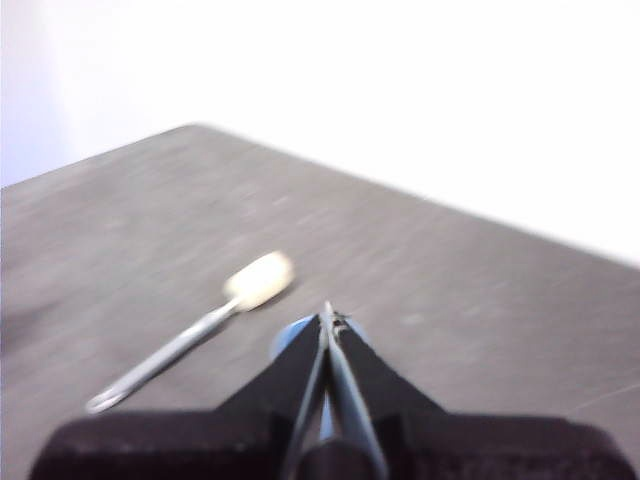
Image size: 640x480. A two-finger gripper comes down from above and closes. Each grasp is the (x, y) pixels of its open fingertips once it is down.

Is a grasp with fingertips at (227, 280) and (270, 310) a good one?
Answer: Yes

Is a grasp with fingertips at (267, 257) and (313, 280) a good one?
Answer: No

